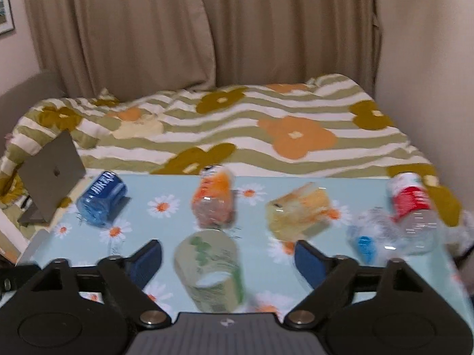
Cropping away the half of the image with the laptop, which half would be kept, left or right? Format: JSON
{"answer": "right"}
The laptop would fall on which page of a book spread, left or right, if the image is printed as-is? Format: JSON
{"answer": "left"}
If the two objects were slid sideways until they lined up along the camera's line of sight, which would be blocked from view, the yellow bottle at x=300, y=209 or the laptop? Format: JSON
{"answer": "the laptop"}
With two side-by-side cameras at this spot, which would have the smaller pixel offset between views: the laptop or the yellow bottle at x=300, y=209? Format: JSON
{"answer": "the laptop"}
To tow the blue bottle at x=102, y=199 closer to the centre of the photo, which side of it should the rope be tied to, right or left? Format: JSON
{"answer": "right"}
